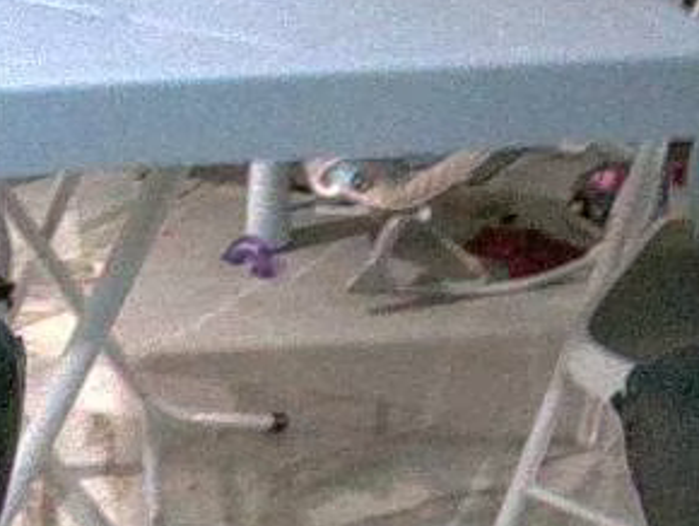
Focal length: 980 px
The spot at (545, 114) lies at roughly 490 millimetres from the camera.
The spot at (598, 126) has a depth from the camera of 498 millimetres.
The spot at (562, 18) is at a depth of 552 millimetres.
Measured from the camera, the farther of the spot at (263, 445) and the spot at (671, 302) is the spot at (263, 445).
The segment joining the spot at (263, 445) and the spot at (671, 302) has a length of 583 millimetres.
